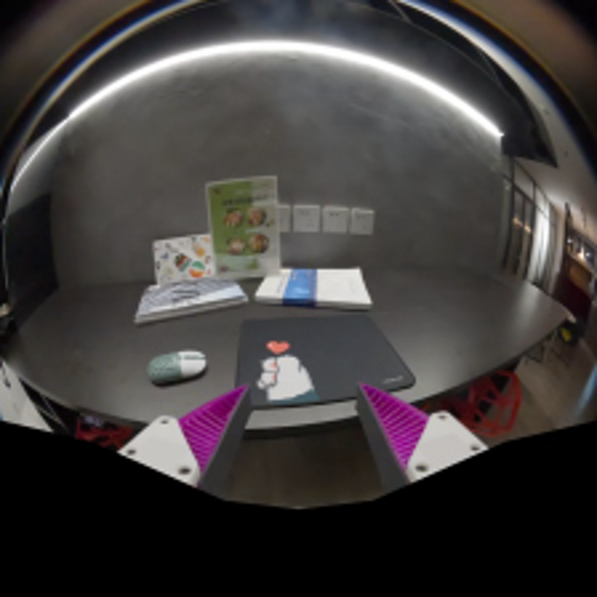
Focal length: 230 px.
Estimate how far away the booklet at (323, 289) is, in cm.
63.4
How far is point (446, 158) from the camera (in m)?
0.717
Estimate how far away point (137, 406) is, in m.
0.257
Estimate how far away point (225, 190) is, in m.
0.605
